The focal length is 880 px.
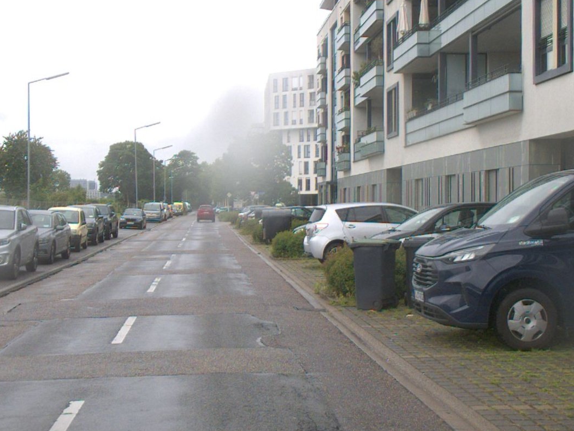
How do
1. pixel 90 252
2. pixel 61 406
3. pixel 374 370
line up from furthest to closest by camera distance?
pixel 90 252 → pixel 374 370 → pixel 61 406

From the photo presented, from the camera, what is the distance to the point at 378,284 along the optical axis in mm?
13787

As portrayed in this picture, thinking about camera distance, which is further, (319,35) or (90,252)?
(319,35)

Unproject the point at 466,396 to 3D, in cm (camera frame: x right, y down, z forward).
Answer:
(149, 143, 749)

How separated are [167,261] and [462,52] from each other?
18.4m

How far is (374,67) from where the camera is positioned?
165ft

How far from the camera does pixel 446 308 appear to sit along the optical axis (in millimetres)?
9996

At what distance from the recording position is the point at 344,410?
6.78 meters

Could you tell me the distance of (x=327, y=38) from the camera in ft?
236

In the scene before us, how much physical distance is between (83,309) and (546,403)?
859 cm

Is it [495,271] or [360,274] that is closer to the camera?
[495,271]

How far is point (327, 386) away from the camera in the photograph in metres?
7.82

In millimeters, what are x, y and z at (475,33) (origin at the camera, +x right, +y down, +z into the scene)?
(7274, -6693, 34565)

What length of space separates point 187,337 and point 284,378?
9.17ft

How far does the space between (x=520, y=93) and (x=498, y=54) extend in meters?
11.4

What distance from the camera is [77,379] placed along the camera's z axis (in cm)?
818

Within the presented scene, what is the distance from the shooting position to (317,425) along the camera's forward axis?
628 centimetres

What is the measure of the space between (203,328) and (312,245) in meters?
11.3

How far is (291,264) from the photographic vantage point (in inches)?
992

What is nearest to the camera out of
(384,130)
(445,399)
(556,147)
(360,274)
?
(445,399)

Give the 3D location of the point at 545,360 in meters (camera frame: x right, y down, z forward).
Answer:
(2.65, 1.42, 9.28)

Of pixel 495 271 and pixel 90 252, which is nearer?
pixel 495 271

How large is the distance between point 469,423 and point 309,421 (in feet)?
4.30
